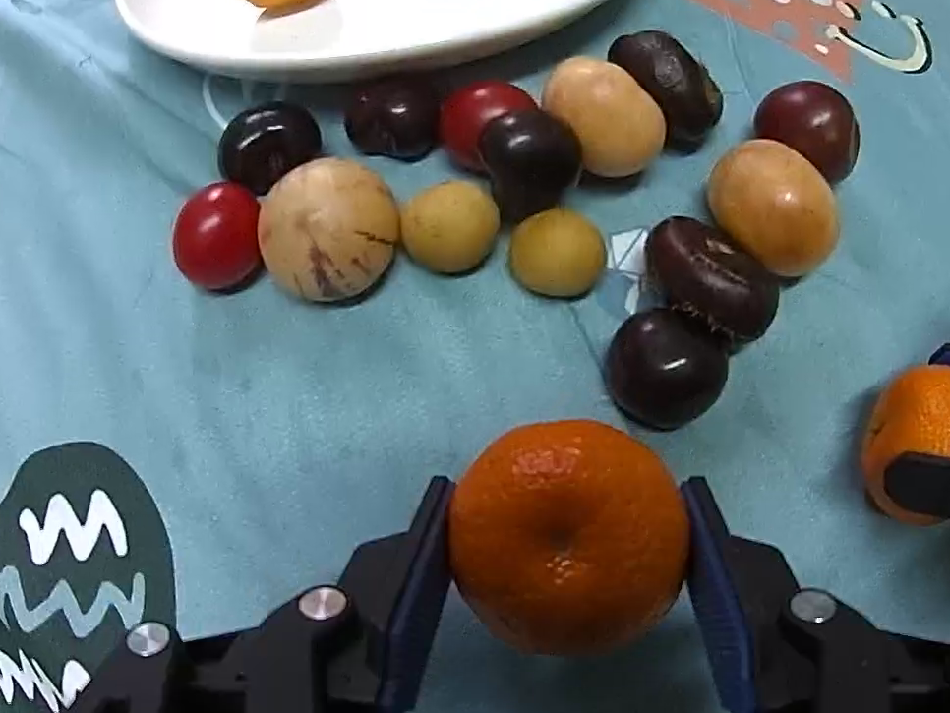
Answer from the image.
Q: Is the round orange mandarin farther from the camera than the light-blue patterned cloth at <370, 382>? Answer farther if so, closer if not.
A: Closer.
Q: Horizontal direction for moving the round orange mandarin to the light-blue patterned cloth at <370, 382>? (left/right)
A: Left.
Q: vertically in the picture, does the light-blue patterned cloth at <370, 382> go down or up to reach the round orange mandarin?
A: Down.
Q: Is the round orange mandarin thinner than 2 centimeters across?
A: No.
